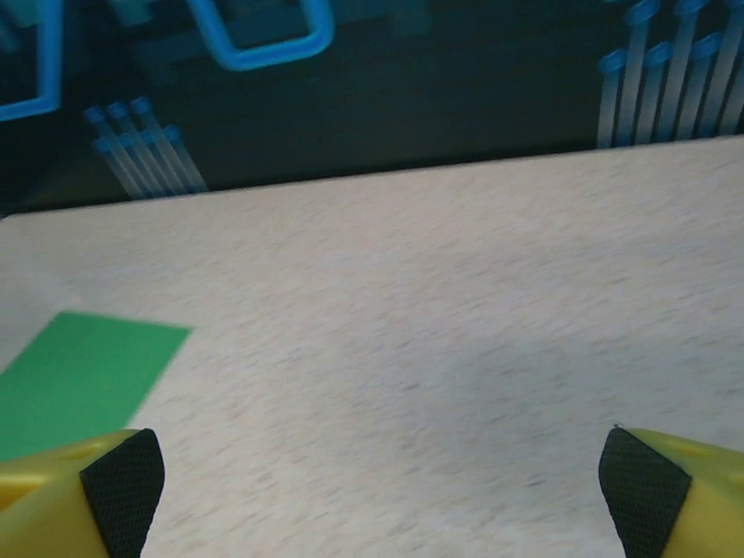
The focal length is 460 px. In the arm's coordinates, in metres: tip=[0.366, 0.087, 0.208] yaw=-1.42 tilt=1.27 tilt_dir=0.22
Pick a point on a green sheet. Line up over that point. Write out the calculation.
Green sheet: pixel (84, 377)
Spot straight below the gripper: below the picture
Error right in the picture ≈ -0.329 m
Error up in the picture ≈ 0.203 m
Picture right, in the arm's axes = (cos(yaw), sin(yaw)) = (cos(-1.42), sin(-1.42)) = (0.150, -0.989)
Picture up, in the arm's axes = (-sin(yaw), cos(yaw)) = (0.989, 0.150)
Move = error right * picture right + error up * picture up = -0.329 * (0.150, -0.989) + 0.203 * (0.989, 0.150) = (0.151, 0.356) m
Target = tip + move = (0.366, 0.087) + (0.151, 0.356) = (0.517, 0.443) m
Length of the move = sqrt(0.151^2 + 0.356^2) = 0.387 m
Lined up before moving (within 0.02 m)? 0.387 >= 0.02, so no
